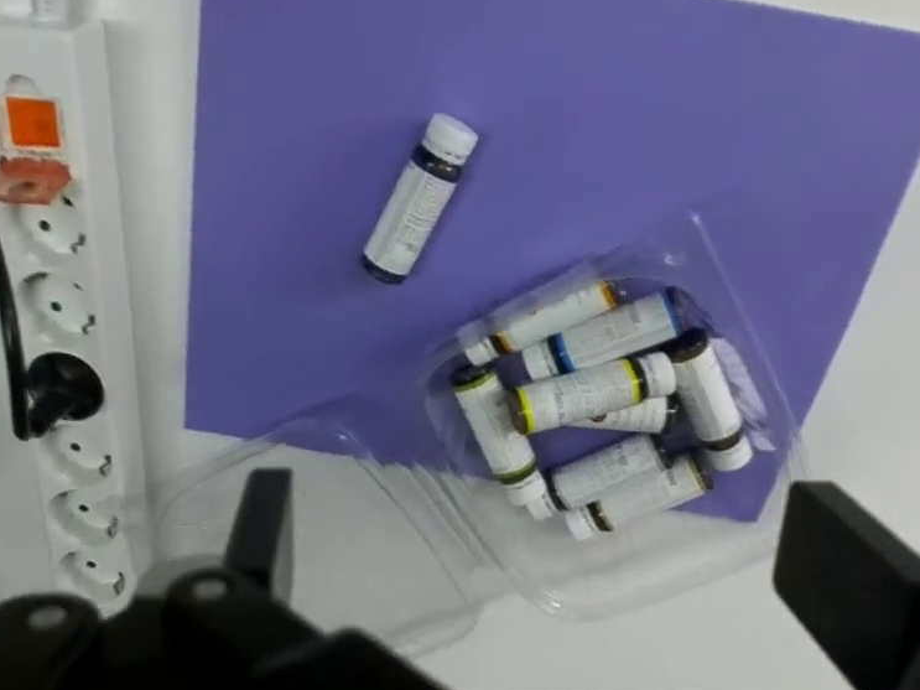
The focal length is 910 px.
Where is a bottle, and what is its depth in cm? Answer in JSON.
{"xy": [433, 169], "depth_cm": 40.8}
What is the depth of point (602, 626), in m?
0.570
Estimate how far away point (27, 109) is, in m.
0.394
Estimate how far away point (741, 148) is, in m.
0.416
